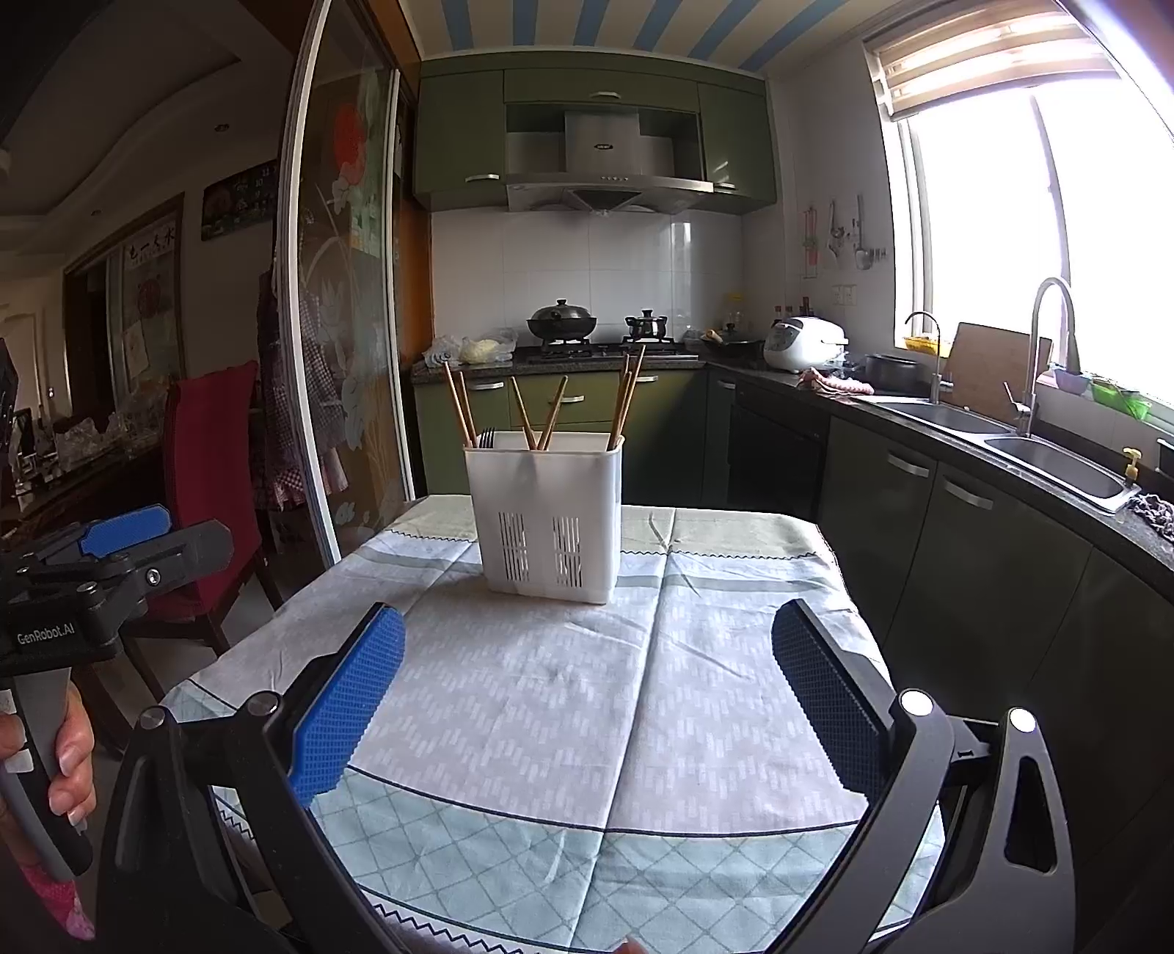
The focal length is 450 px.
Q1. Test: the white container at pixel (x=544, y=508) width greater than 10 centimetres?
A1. Yes.

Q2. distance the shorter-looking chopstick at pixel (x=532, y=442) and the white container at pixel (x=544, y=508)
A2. 6.4 centimetres.

